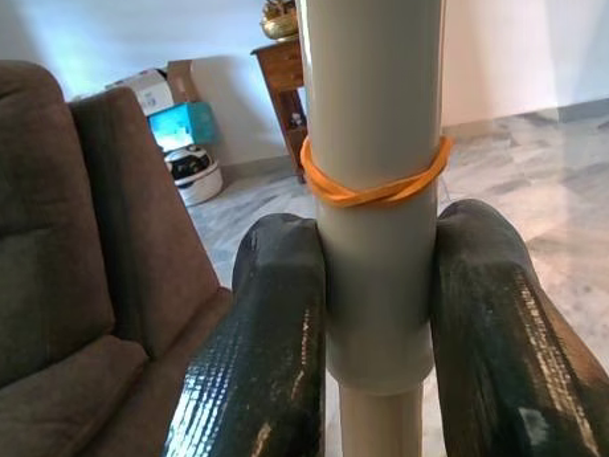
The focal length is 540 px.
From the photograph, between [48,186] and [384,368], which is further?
[48,186]

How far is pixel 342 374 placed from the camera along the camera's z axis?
0.102 m

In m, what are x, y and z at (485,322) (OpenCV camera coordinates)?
(0.022, 0.012, 0.066)

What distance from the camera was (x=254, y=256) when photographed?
8.7cm

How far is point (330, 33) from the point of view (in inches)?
2.75

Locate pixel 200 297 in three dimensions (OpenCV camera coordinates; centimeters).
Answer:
(-16.8, 11.1, 89.5)

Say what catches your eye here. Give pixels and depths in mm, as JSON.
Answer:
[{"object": "broom handle", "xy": [367, 89], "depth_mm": 71}]

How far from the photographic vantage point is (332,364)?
0.102 metres

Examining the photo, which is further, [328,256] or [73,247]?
[73,247]

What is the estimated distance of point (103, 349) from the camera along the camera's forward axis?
0.767m

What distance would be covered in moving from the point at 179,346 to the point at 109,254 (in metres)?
0.172

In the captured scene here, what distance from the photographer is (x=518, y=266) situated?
2.93 inches

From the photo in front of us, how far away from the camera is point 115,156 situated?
0.798m

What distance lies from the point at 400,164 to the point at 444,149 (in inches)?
0.40

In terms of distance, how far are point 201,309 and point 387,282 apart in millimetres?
832

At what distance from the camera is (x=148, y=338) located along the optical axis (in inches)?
31.65

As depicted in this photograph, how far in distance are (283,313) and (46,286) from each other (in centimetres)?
76.3
